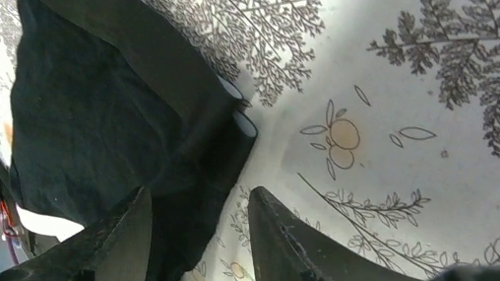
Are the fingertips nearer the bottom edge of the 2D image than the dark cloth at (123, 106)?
Yes.
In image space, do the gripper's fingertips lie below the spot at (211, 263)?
No.
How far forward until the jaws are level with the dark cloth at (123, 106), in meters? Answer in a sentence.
The dark cloth at (123, 106) lies ahead of the gripper tips, along the gripper axis, by 0.066 m.
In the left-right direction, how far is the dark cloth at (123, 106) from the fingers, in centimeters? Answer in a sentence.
In the left-right direction, the dark cloth at (123, 106) is displaced from the claw by 3.8 cm to the left.
